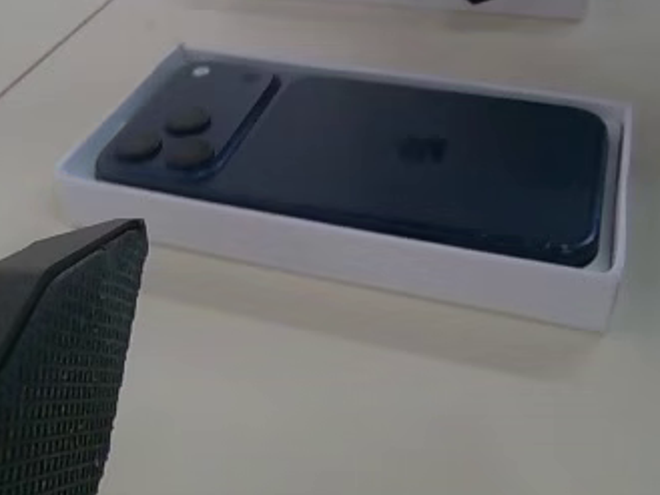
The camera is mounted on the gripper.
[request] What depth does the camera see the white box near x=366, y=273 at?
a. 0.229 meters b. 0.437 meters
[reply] a
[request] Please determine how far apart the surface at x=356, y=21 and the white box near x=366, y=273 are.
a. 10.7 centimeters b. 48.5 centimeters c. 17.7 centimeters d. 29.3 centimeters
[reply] c
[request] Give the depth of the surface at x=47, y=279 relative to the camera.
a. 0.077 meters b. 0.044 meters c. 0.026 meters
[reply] a
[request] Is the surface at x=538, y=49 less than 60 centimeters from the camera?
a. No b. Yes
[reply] b
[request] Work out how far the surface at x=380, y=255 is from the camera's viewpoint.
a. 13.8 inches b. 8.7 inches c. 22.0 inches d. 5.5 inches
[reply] b
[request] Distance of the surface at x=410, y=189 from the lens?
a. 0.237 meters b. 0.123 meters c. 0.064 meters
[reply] a
